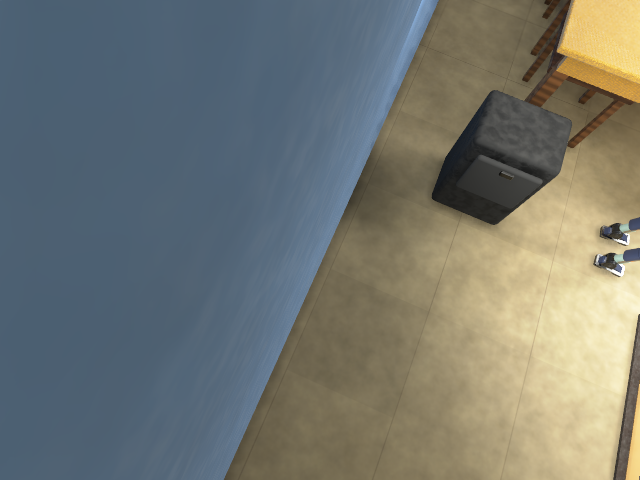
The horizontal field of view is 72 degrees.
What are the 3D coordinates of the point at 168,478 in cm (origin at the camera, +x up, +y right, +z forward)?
(-29.8, -19.0, 54.7)

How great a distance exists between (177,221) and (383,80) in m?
1.107

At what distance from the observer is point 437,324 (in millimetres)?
2226

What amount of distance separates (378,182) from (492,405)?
128.6cm

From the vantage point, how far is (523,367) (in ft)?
7.177

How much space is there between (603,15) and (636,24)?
6.24 inches

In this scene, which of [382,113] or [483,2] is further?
[483,2]

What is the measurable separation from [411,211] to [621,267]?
118.4cm

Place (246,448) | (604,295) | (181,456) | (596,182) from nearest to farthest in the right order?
(181,456) < (246,448) < (604,295) < (596,182)

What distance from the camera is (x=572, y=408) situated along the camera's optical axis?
2139mm

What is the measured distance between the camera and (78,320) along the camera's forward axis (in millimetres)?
180

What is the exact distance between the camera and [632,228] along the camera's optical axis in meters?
2.308

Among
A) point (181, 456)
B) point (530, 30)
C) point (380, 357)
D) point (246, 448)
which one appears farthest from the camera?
point (530, 30)

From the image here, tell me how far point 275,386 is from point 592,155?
2308 mm

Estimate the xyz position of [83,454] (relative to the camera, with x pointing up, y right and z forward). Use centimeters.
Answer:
(-12.1, -13.3, 24.6)

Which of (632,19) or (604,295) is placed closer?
(632,19)

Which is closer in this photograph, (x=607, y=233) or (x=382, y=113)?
(x=382, y=113)

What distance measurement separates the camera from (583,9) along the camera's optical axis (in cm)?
204.1

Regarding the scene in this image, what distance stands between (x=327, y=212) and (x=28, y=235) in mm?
1135

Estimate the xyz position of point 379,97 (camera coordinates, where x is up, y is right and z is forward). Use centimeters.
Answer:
(44.1, 18.4, 135.2)

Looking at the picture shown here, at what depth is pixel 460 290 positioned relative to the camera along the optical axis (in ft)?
7.540

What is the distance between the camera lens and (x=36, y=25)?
105mm

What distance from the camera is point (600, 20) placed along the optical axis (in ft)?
6.646
